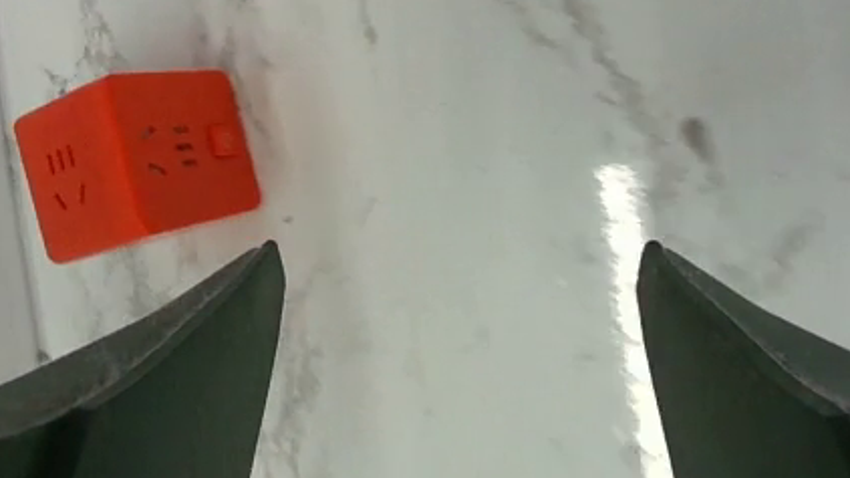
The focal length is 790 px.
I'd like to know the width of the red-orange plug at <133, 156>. 8.0 cm.
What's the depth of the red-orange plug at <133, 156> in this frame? 27.4 cm.
